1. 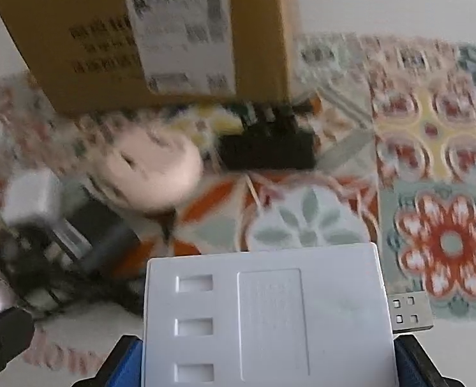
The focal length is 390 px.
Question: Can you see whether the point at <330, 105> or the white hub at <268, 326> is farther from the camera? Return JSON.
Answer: {"value": "point at <330, 105>"}

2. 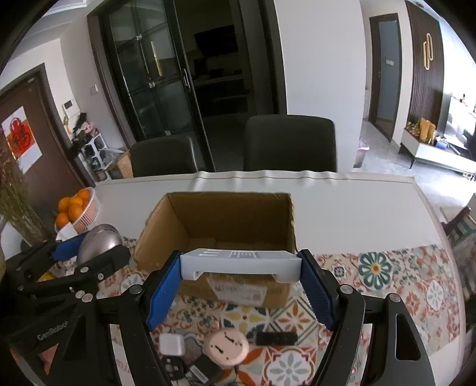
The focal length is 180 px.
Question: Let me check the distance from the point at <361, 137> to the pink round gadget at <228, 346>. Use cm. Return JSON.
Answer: {"value_cm": 294.4}

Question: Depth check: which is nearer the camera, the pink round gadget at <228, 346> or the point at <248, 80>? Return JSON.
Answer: {"value": "pink round gadget at <228, 346>"}

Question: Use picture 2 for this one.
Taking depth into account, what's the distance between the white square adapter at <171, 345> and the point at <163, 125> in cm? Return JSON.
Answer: {"value_cm": 176.7}

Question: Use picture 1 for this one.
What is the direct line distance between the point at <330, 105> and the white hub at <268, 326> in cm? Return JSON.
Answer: {"value_cm": 24.0}

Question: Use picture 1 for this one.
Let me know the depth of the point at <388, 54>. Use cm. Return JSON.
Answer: {"value_cm": 34.6}

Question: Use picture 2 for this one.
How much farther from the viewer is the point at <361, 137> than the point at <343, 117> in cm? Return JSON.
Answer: {"value_cm": 106.9}

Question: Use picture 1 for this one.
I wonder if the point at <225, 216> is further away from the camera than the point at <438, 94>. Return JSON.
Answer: {"value": false}

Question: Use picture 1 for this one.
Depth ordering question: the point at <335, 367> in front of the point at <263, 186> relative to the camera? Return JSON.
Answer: {"value": true}

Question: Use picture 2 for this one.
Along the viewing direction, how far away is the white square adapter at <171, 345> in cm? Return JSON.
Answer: {"value_cm": 24.0}

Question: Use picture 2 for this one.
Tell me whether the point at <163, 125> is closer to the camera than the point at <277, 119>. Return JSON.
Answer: {"value": false}

